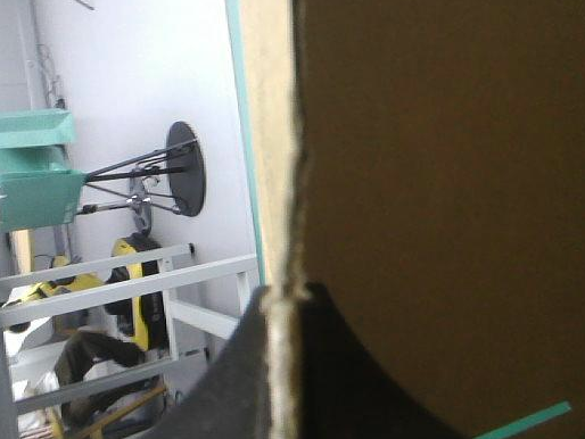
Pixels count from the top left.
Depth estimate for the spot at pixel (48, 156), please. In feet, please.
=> 7.6 feet
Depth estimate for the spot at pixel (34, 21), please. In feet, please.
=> 14.9 feet
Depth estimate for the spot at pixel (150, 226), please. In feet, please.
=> 10.5 feet
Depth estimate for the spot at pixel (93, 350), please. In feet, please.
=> 11.4 feet
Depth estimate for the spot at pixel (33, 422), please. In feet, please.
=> 9.3 feet
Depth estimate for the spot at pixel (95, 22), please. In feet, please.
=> 11.5 feet
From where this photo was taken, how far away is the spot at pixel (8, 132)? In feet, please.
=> 7.5 feet
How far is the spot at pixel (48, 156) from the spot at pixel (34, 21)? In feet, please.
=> 9.4 feet
